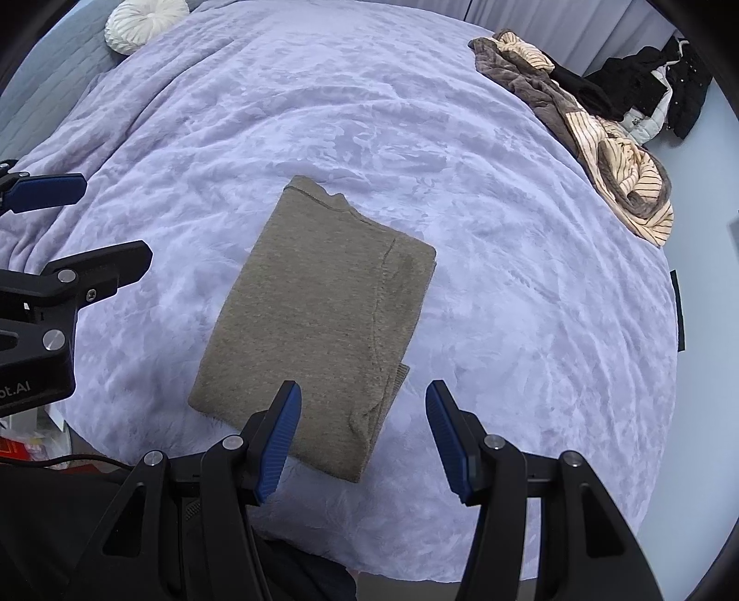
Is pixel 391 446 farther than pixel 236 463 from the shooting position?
Yes

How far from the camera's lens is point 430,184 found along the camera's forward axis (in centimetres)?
37.4

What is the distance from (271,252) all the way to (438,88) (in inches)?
19.75

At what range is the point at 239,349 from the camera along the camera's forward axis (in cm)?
29.0

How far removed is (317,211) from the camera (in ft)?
1.143

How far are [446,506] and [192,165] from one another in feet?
1.961

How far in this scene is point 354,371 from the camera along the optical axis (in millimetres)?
297

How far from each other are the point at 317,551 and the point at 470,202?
1.636 ft

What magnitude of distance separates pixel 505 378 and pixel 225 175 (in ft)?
1.568

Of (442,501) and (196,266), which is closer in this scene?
(442,501)

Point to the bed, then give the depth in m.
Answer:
(531, 185), 0.386 m

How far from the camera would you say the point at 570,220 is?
1.240ft

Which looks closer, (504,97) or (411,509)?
(411,509)

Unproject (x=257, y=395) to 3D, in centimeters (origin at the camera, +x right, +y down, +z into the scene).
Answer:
(-11.1, 8.5, 27.8)

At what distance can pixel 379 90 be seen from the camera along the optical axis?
0.424 meters

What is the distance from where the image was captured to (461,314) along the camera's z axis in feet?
1.063

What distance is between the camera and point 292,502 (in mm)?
249

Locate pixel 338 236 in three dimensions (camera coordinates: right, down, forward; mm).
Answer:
(-29, -98, 341)
